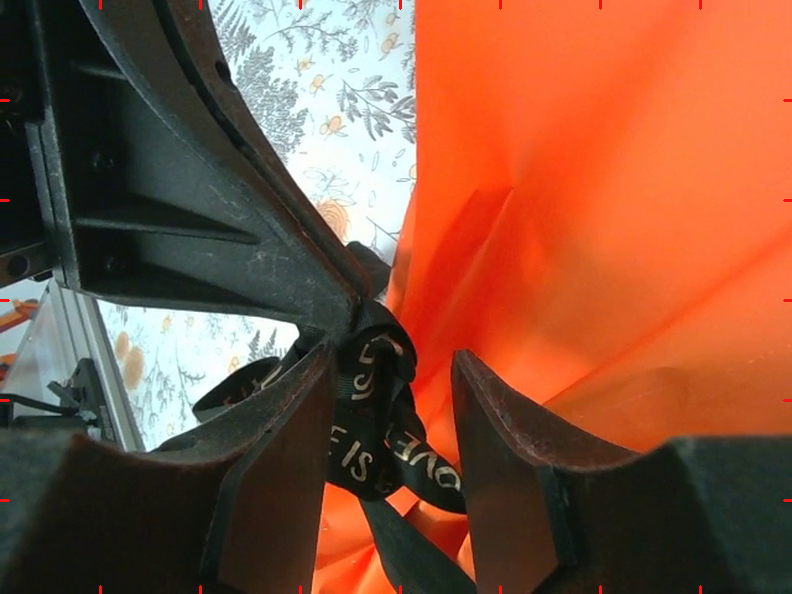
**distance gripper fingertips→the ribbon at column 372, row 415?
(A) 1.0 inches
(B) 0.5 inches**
A

